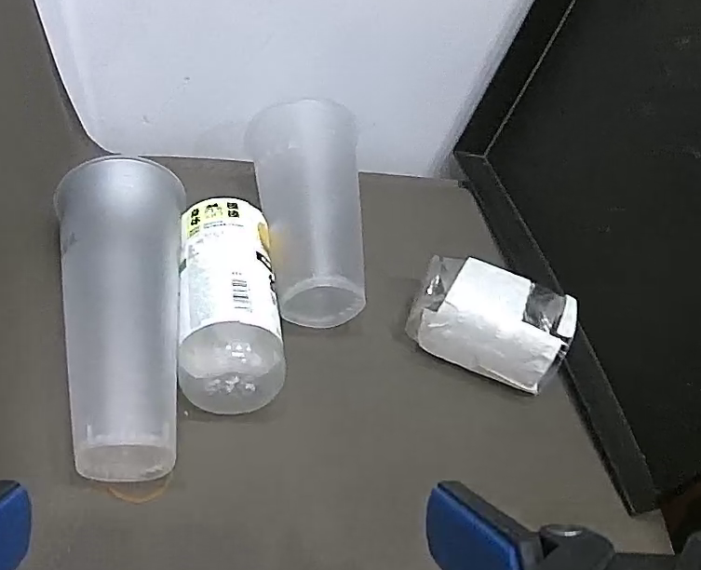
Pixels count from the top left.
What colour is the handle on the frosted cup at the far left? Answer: It has no handle.
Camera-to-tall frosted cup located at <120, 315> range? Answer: 35.2 cm.
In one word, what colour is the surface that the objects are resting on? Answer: Brown
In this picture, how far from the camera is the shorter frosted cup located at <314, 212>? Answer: 44.6 cm.
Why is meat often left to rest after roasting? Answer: Resting lets the juices redistribute so that the meat stays moist when it is cut.
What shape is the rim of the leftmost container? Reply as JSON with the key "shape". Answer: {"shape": "round"}
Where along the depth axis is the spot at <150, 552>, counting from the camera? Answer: 32.3 cm.
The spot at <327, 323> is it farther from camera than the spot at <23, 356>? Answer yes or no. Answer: Yes.
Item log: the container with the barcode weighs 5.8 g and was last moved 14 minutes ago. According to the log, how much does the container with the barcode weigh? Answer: The container with the barcode weighs 5.8 g.
